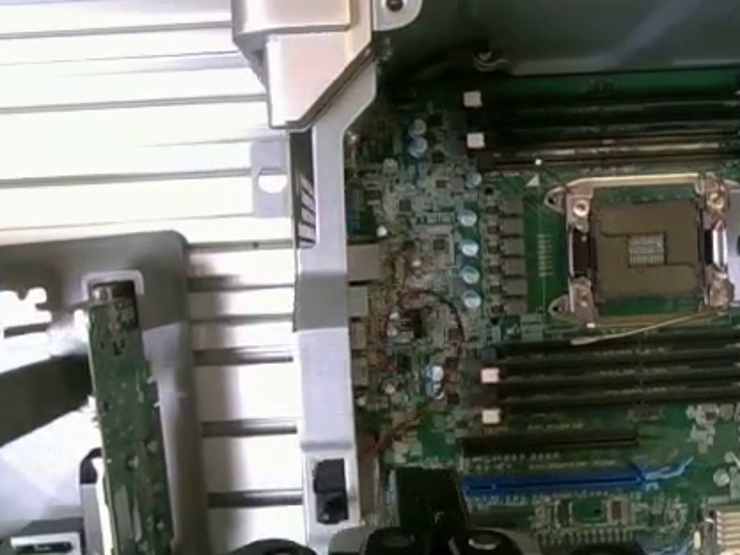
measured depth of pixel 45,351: 371 mm
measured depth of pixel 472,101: 342 mm
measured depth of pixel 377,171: 359 mm
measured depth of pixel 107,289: 321 mm
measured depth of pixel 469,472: 363 mm
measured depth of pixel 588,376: 358 mm
